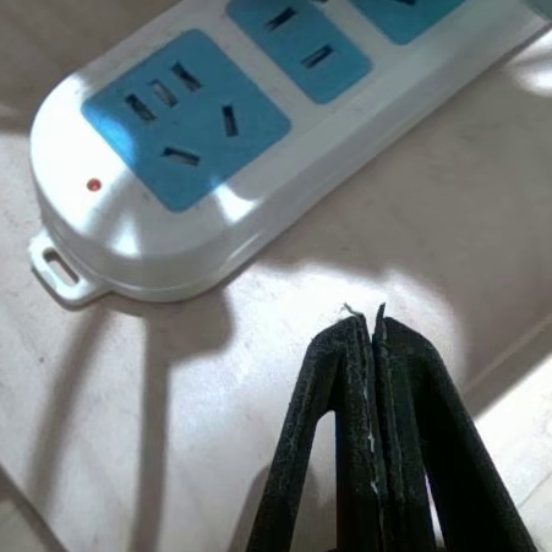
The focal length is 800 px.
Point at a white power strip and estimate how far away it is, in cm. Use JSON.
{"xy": [120, 244], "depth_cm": 17.3}
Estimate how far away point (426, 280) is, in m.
0.205
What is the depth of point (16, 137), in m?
0.200
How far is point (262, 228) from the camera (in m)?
0.188
